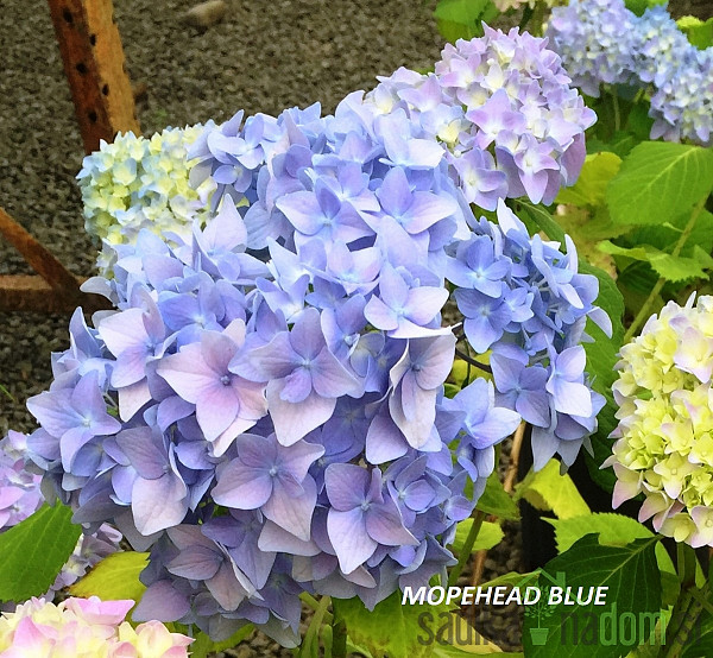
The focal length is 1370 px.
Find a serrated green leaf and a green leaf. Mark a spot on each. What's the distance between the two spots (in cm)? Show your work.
Serrated green leaf: pixel (409, 628), depth: about 62.1 cm
Green leaf: pixel (606, 618), depth: about 69.9 cm
Difference across the image: about 10.4 cm
Depth difference = 69.9 - 62.1 = 7.8 cm
Straight-line distance = sqrt(difference across the image^2 + depth difference^2) = sqrt(10.4^2 + 7.8^2) = 13.0 cm
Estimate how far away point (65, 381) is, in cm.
56.1
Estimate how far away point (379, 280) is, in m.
0.536
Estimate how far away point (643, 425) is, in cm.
64.0
